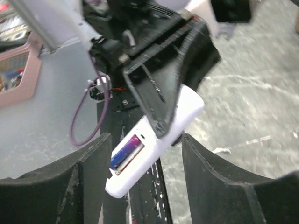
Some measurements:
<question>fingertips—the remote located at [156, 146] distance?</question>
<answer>approx. 5.7cm</answer>
